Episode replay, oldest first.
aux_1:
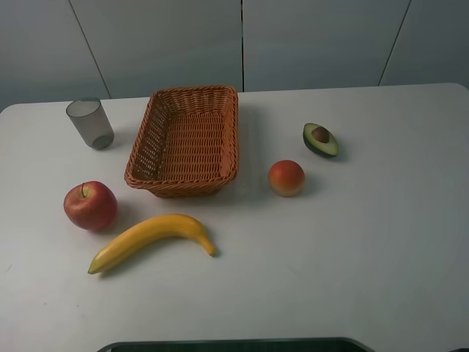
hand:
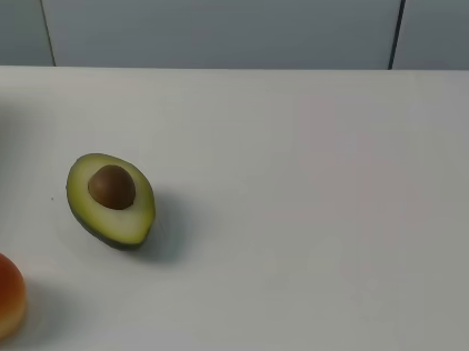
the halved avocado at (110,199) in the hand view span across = 66 millimeters
